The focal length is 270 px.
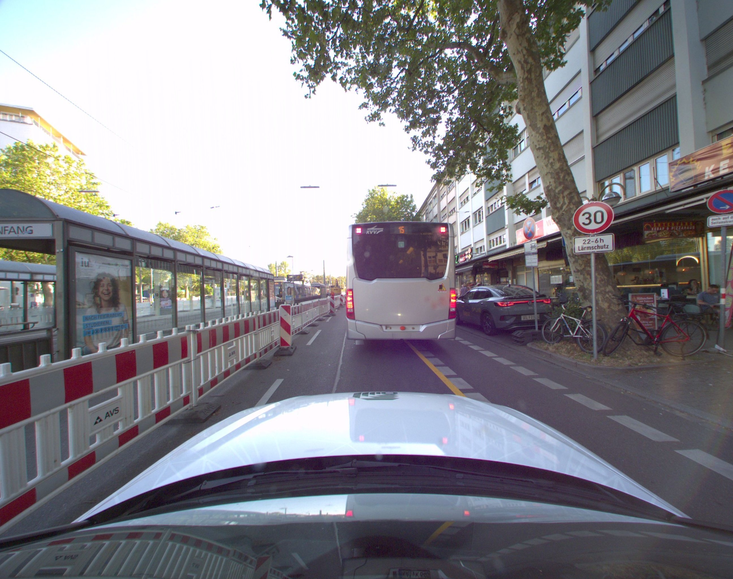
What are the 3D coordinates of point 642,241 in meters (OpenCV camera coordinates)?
(10.02, -1.69, 10.16)

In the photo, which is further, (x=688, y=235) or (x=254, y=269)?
(x=254, y=269)

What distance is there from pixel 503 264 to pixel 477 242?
572 centimetres

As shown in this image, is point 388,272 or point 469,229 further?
point 469,229

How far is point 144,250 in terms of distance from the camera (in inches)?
238

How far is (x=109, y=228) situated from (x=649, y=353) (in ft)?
34.9

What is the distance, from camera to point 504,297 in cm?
826

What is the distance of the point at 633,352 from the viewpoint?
17.4 ft

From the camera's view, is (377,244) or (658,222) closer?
(377,244)

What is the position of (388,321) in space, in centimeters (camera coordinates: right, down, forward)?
(39, 75, 617)

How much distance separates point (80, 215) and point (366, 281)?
534cm

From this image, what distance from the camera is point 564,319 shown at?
571 centimetres

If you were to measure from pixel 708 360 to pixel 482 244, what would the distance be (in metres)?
20.9

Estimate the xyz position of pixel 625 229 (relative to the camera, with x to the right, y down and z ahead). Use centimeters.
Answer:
(970, -218, 1049)

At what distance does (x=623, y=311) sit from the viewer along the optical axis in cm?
547

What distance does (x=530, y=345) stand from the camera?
263 inches

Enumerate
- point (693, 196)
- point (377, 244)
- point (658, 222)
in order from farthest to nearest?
point (658, 222) > point (693, 196) > point (377, 244)

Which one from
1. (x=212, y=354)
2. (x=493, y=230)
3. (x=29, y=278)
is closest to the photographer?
(x=212, y=354)

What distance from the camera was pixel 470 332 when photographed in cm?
956

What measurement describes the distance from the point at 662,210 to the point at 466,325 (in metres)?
6.57

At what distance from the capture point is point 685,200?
681 centimetres

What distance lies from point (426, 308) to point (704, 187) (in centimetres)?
706

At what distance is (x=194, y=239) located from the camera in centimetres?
5640
